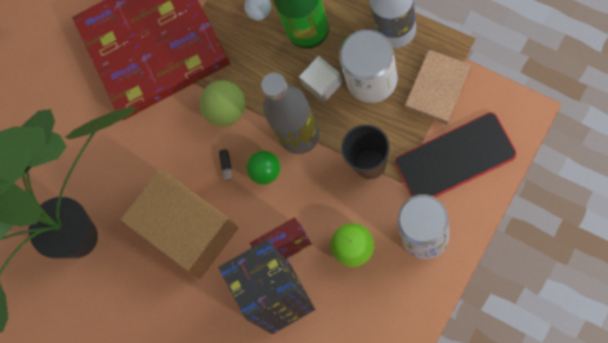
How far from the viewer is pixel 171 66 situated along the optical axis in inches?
61.81

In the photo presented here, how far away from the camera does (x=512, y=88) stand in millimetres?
1525

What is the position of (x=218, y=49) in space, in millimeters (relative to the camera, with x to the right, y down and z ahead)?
(-126, -180, 1566)

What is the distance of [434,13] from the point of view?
2261 mm

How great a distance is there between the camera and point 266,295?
1.30m

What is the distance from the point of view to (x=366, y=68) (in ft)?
4.74

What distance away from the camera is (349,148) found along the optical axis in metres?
1.48

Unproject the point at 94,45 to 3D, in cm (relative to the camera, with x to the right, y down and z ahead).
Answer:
(-31.5, -18.9, 159.5)

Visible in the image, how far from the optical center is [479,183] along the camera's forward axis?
1498 mm

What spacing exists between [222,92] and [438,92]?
0.31 m

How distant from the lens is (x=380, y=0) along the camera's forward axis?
1.42m

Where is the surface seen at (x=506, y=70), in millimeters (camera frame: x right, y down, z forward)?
(421, -210, 2210)

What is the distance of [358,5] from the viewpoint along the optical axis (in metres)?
1.59
